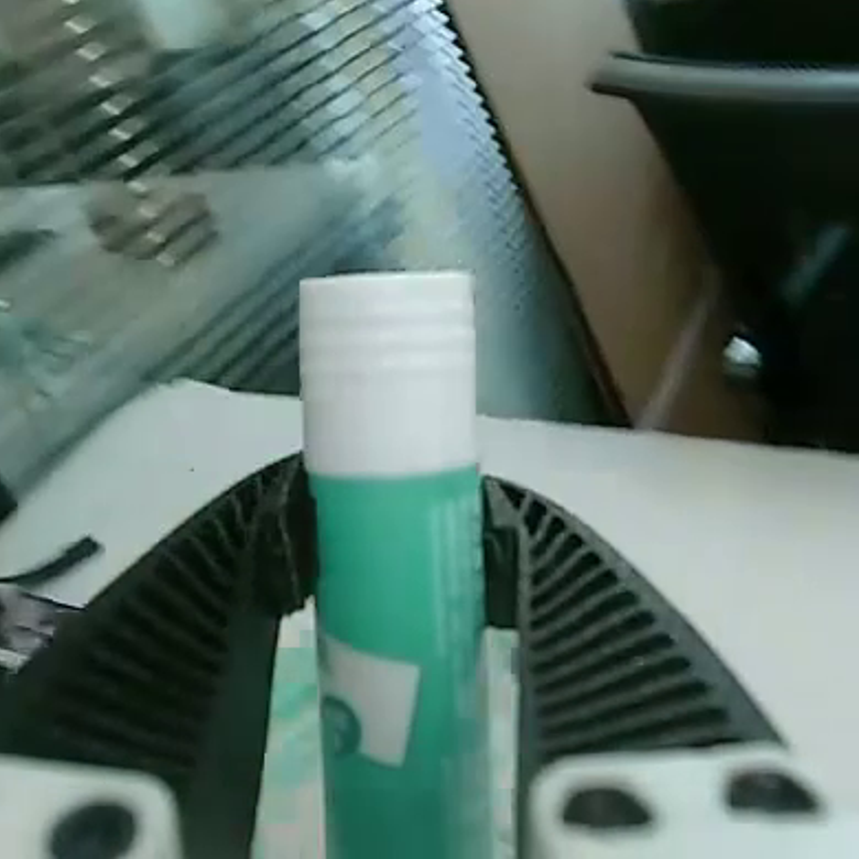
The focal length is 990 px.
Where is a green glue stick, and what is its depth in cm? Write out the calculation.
Pixel: (388, 340)
Endpoints: (319, 570), (480, 564)
Apparent size = sqrt((480 - 319)**2 + (570 - 564)**2) = 161 px
Actual size ~ 2.0 cm
Distance from the camera = focal length * actual size / apparent size = 990 * 2.0 / 161 = 12.3 cm
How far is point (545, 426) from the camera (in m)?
0.640
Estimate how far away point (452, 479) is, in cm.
12.4
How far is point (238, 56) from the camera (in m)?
0.931
